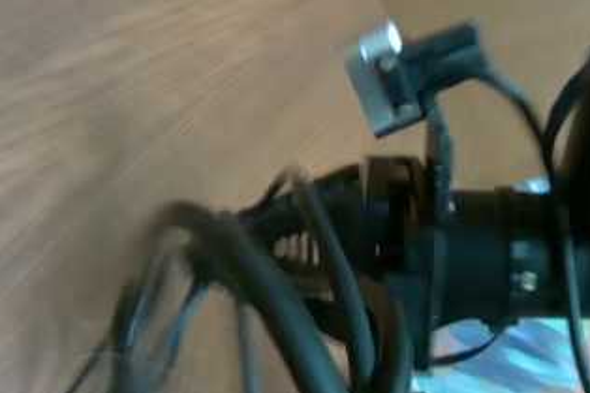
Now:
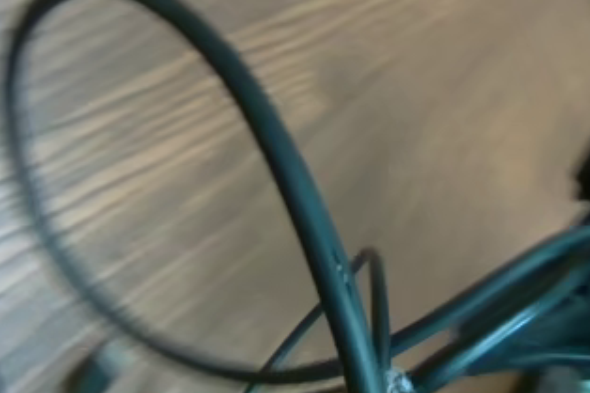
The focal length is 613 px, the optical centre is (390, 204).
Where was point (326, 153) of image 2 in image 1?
[106, 213]
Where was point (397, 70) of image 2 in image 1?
[190, 118]
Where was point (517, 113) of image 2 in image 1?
[324, 153]
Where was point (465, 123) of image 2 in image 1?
[267, 167]
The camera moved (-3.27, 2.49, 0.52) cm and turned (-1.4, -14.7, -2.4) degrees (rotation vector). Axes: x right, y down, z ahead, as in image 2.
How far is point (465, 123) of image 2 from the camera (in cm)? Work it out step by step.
Match in image 1: (267, 167)
Lens distortion: small
Corrected for the turn = (267, 167) rotated by (1.4, 14.7, 2.4) degrees = (428, 151)
Shift in x = 428 - 465 = -37 px
Pixels from centre = 428 - 390 = 38 px
Depth = (focal length × move right - pixels from centre × move ahead) / shift = (613 × (-3.27) - 38 × 0.52) / (-37) = (-2004.51 - 19.76) / (-37) = -2024.27 / (-37) = 54.7 cm
